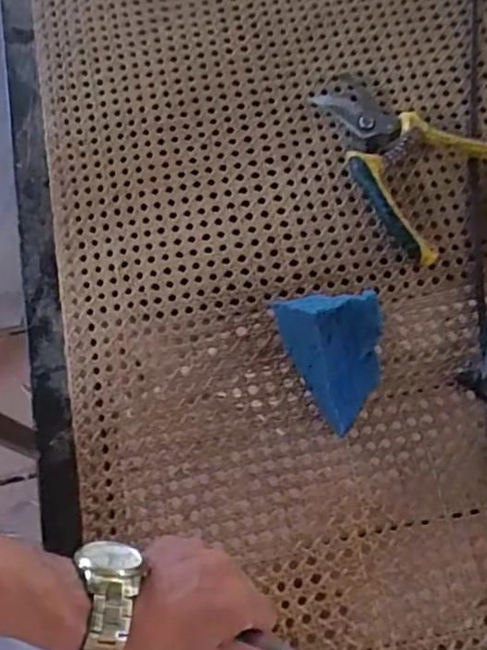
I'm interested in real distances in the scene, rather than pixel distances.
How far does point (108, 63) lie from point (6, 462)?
2.897 feet

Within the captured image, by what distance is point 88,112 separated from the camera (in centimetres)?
59.8

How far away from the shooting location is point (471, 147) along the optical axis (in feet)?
1.81

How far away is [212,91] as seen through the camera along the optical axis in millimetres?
603

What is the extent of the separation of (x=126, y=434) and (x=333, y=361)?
0.17 meters

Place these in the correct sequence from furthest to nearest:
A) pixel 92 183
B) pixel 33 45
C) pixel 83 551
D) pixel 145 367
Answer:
pixel 33 45 → pixel 92 183 → pixel 145 367 → pixel 83 551

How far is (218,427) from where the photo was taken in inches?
19.12

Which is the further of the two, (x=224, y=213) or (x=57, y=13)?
(x=57, y=13)

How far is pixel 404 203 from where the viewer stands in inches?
21.40

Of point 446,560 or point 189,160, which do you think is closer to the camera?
point 446,560

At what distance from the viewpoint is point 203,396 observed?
1.618 ft

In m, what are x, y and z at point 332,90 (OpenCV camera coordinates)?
(0.083, -0.217, 0.586)

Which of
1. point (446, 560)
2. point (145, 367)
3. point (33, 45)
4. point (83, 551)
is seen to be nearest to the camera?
point (83, 551)

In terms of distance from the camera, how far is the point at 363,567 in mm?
447

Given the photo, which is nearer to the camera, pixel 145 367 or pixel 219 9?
pixel 145 367

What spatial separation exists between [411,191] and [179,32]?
29.5cm

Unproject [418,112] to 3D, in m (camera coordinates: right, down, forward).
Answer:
(0.159, -0.192, 0.570)

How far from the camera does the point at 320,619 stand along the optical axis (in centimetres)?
43.7

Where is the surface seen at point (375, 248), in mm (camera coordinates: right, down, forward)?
(112, -64, 530)

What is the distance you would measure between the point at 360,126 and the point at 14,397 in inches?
42.71

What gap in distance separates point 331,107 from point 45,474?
40.2 centimetres

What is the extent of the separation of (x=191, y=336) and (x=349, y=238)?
0.16 m

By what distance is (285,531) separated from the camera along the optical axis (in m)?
0.46
